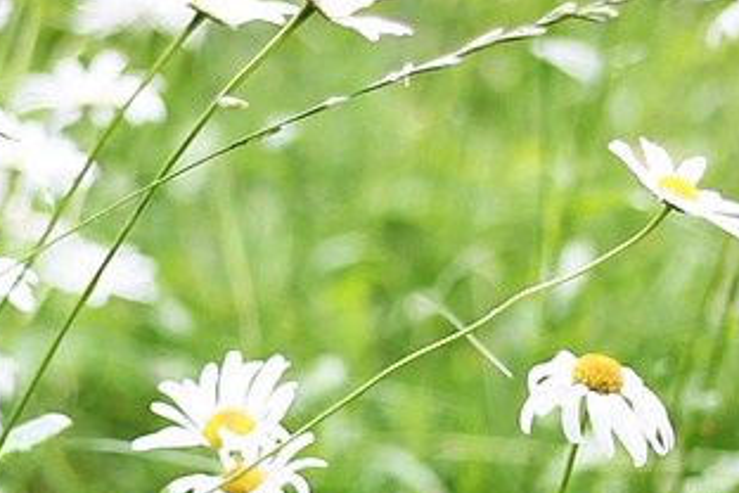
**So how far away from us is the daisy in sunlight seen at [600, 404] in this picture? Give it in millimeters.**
Roughly 644 mm.

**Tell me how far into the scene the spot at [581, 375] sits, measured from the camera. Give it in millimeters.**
Roughly 650 mm.

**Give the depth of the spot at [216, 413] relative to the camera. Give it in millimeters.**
Roughly 668 mm.

